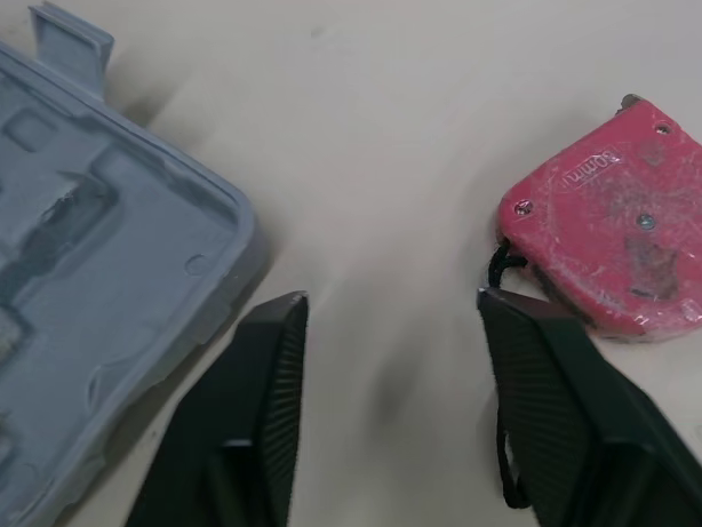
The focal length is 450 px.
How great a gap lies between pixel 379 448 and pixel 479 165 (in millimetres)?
99

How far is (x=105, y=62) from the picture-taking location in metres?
0.163

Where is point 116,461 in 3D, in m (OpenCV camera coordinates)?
(-0.067, 0.056, 0.126)

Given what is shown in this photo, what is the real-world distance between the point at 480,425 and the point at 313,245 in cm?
7.4

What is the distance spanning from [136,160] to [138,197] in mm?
15

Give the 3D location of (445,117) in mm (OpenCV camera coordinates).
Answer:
(35, -55, 166)

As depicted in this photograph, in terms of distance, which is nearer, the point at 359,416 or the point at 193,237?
the point at 359,416

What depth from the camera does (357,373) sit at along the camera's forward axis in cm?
13.1

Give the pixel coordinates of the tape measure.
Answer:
(611, 231)

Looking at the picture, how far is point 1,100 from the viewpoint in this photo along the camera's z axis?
0.186m

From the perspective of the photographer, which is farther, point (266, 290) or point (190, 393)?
point (266, 290)

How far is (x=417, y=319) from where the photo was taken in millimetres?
136

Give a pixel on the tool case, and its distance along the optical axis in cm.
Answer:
(189, 170), 13.8 cm

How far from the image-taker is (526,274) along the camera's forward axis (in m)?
0.138

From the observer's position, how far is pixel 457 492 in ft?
0.377

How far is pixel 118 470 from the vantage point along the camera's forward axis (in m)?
0.125

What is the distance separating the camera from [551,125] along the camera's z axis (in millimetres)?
160

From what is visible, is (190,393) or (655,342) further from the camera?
(655,342)
